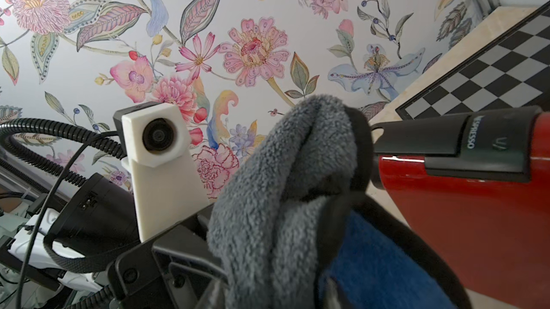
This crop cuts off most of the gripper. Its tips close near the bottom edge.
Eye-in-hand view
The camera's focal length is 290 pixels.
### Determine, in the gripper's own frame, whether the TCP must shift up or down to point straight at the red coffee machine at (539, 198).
Down

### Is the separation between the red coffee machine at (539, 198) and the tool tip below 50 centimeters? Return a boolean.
True

